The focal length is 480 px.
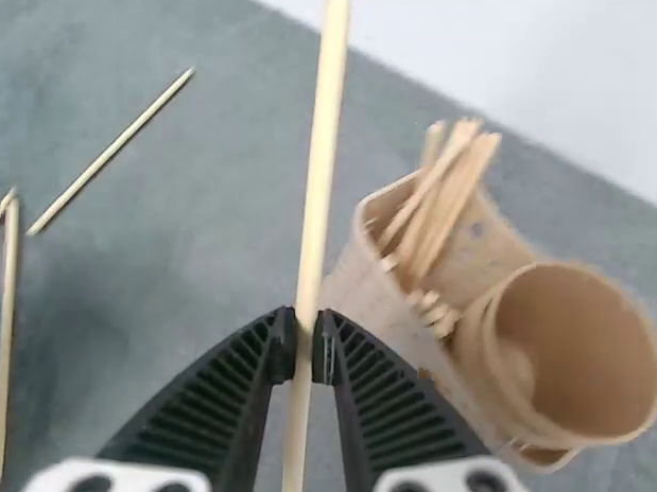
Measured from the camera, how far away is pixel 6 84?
40.6 cm

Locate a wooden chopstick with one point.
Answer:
(316,200)

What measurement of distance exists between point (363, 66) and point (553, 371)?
35.5cm

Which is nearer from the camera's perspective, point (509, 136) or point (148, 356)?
point (148, 356)

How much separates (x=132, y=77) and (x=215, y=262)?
191 millimetres

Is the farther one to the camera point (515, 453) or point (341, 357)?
point (515, 453)

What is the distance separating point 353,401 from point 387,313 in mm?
145

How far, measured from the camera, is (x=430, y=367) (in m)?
0.224

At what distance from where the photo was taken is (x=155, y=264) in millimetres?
368

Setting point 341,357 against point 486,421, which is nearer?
point 341,357

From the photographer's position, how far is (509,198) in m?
0.452

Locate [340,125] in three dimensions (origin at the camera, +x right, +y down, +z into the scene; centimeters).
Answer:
(1.1, -11.4, 45.2)

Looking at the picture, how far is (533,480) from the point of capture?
35.3 centimetres

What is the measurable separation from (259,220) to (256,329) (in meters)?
0.284

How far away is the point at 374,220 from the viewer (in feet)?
0.836

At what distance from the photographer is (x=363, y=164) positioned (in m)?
0.438

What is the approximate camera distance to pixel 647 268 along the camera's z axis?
0.447 meters

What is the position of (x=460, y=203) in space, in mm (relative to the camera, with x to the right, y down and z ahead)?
(71, -23, 255)

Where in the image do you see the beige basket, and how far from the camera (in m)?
(385, 276), 0.222 m
